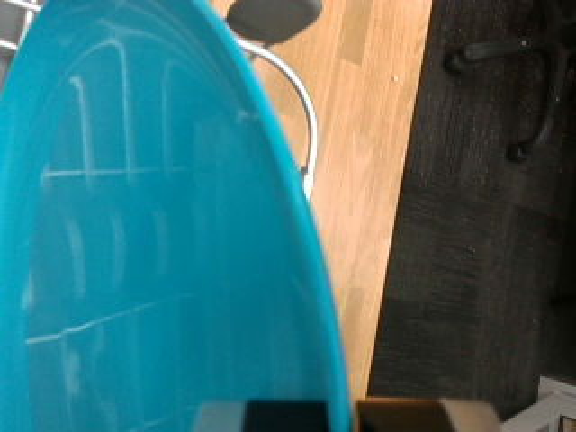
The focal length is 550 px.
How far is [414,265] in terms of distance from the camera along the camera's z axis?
145.1cm

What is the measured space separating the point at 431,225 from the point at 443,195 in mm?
92

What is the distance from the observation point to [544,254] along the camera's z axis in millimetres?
1731

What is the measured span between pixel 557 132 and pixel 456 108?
1.466 ft

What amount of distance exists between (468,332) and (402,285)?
299 mm

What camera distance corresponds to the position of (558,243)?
1.764 metres

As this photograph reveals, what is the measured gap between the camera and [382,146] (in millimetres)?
472

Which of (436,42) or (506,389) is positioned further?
(506,389)

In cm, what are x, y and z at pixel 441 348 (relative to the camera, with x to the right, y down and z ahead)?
(39.7, 36.7, 152.1)

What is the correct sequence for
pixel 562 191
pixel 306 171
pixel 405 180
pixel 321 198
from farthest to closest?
pixel 562 191 > pixel 405 180 > pixel 321 198 > pixel 306 171

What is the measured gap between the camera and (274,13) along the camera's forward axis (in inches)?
10.92

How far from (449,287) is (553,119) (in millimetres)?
549

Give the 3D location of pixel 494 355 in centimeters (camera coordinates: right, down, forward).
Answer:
(58.0, 41.4, 163.4)

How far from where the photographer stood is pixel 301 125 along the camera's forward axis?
42.7 centimetres

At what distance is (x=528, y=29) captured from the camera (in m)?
1.626

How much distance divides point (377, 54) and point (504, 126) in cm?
126.2

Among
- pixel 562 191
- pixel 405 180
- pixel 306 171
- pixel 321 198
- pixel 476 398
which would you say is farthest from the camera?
pixel 562 191

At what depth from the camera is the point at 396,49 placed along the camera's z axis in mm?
476

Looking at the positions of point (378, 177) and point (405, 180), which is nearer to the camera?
point (378, 177)

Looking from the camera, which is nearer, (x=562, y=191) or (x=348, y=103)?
(x=348, y=103)

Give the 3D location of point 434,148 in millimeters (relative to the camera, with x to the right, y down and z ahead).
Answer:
(365, -177, 1467)

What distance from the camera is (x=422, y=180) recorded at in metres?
1.449

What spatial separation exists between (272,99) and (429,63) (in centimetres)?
113.2
